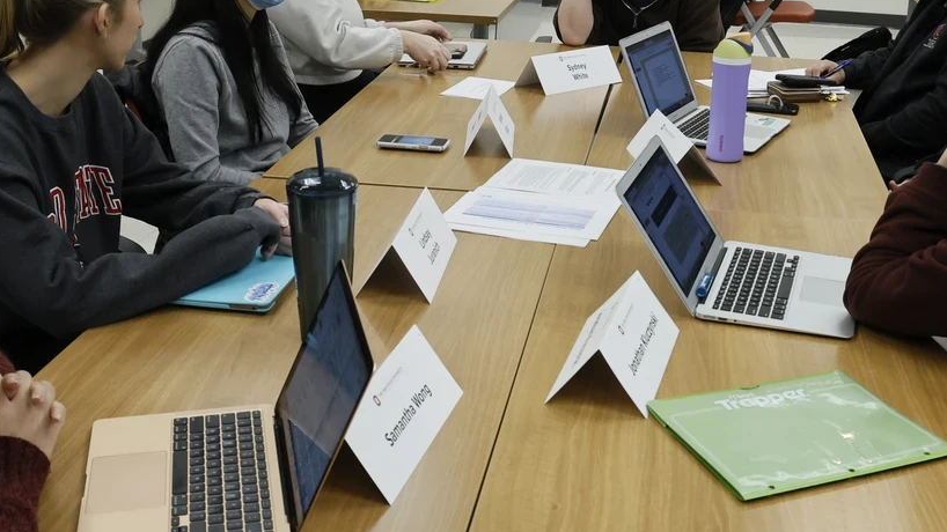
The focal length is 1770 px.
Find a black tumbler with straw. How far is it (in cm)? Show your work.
Pixel: (321, 229)
Edges: (303, 335), (322, 139)
Size in pixels = sqrt((322 - 303)^2 + (335 - 139)^2) = 197 px
True size ≈ 22.2 cm
Depth = focal length * true size / size in pixels = 1770 * 22.2 / 197 = 199.5 cm
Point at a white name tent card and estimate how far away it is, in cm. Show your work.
Pixel: (402, 413)
Edges: (375, 487), (427, 340)
Size in pixels = sqrt((427 - 375)^2 + (487 - 340)^2) = 156 px
True size ≈ 15.6 cm
Depth = focal length * true size / size in pixels = 1770 * 15.6 / 156 = 177.0 cm
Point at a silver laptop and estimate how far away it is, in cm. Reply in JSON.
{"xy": [226, 456], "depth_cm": 172.8}
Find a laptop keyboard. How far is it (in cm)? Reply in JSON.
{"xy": [219, 480], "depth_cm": 168.9}
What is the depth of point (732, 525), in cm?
166.7
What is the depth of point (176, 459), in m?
1.728
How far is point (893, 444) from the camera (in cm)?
180.9
